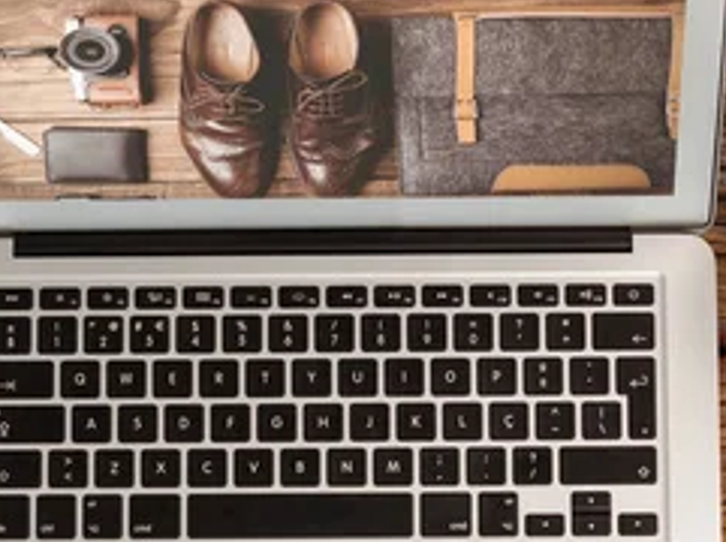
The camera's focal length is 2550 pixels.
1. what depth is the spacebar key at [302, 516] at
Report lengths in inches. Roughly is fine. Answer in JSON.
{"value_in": 41}
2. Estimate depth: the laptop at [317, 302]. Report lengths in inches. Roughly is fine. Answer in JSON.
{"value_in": 42}
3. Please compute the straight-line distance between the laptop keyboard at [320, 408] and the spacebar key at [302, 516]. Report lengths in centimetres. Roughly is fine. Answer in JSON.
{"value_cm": 5}
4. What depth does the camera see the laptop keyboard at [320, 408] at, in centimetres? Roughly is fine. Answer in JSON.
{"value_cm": 105}
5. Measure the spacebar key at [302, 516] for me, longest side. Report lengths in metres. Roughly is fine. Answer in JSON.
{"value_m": 0.09}
